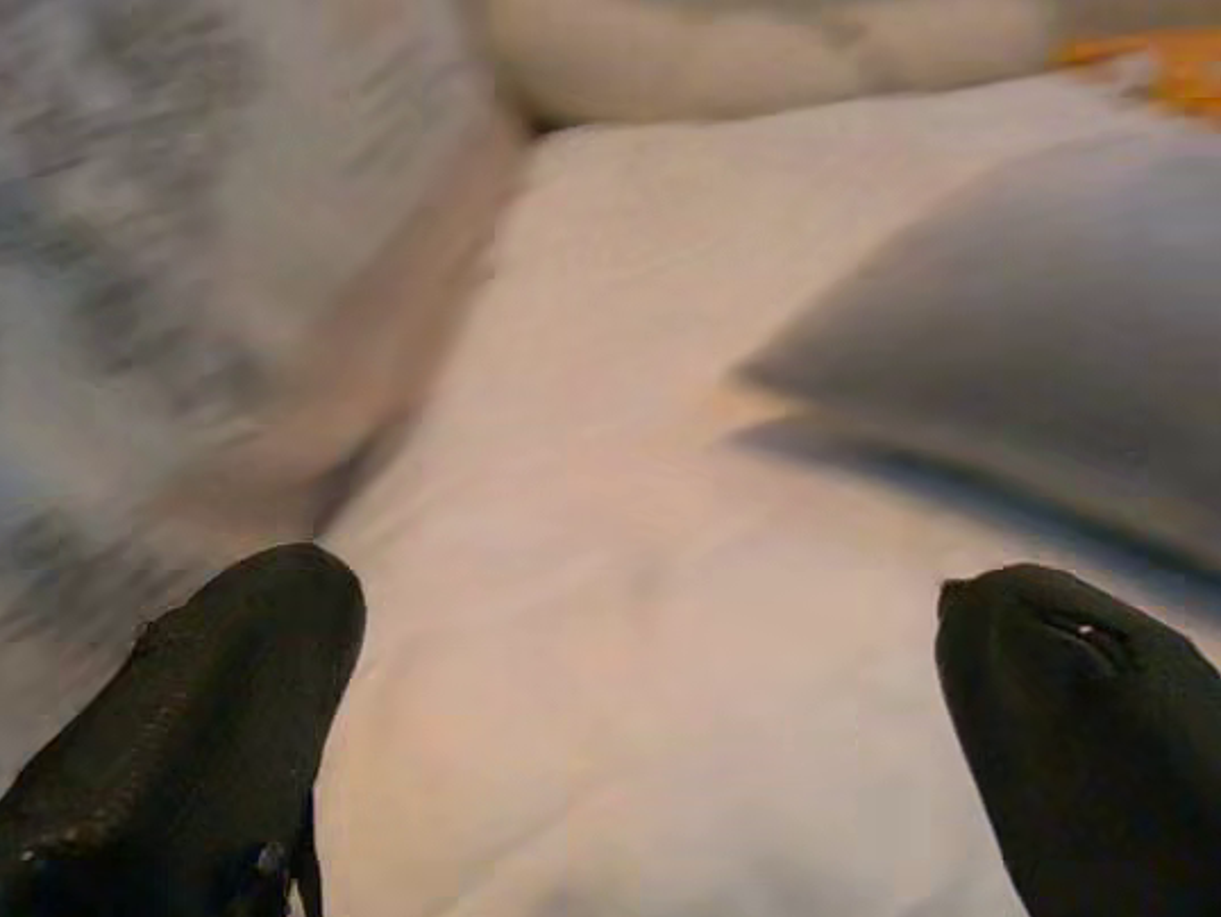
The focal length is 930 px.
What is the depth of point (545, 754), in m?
0.365
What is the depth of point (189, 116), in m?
0.480
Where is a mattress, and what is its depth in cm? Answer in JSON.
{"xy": [645, 772], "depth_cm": 35.6}
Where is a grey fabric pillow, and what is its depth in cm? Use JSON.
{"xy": [1074, 339], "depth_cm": 37.2}
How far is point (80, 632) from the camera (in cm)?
32.5
